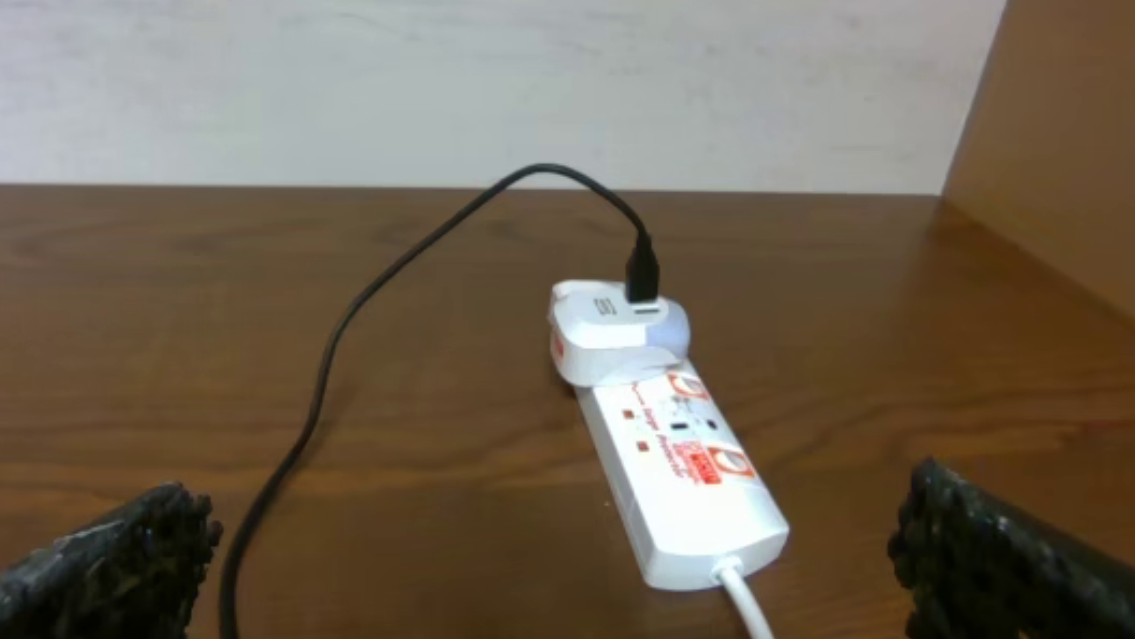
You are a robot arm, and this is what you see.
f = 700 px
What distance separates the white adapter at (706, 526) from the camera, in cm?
28.6 cm

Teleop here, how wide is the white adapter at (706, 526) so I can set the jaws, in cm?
6.4 cm

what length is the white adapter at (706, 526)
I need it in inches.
6.0 in

